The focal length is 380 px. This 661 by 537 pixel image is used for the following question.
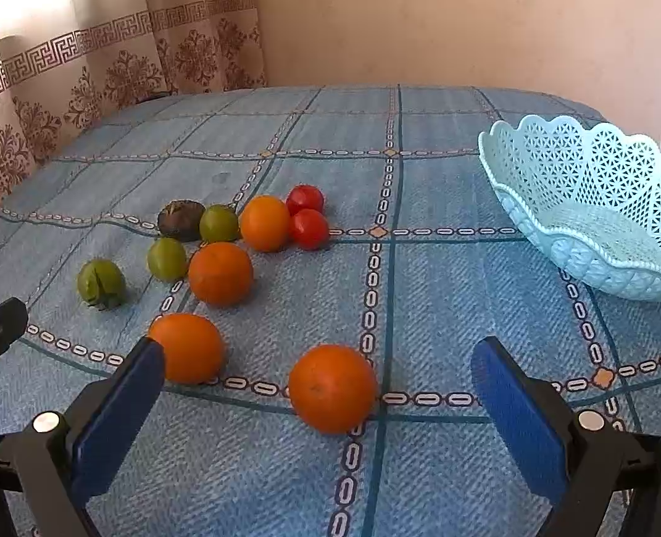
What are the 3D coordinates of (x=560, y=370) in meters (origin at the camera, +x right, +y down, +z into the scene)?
(0.118, 0.055, 0.165)

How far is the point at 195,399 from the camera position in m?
0.176

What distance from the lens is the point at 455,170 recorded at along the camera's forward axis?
1.055ft

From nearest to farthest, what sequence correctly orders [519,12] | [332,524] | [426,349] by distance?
[332,524], [426,349], [519,12]

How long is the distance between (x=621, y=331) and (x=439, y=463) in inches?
5.09

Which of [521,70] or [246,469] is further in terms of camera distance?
[521,70]

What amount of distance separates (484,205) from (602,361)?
0.157 meters

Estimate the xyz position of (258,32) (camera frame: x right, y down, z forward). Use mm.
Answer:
(-231, -766, 1049)

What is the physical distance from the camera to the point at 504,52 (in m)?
0.964

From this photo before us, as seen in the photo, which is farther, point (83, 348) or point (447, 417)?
point (83, 348)

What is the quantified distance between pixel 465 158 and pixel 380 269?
0.171 meters

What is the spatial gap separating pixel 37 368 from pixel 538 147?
1.338 feet

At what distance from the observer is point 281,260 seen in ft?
0.838

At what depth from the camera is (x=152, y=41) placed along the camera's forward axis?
601mm

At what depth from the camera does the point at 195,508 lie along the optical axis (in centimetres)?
13.1

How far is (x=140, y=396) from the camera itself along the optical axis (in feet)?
0.286

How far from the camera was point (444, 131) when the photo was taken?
39.0 cm
